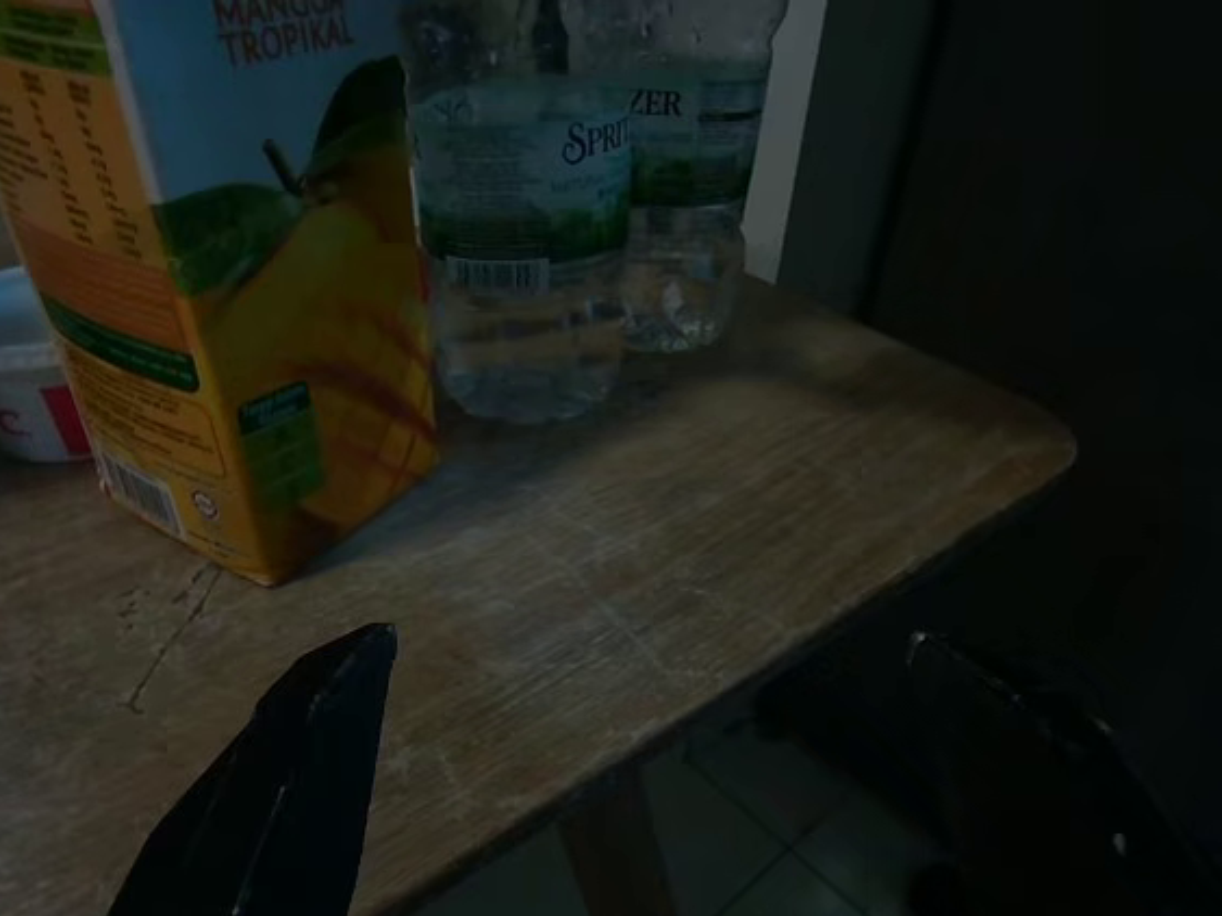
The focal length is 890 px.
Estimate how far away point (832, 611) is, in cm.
26.6
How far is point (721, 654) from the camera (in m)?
0.250
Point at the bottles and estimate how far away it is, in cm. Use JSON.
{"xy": [519, 239], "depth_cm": 29.3}
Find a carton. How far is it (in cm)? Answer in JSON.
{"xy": [215, 285], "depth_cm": 21.2}
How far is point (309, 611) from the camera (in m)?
0.257
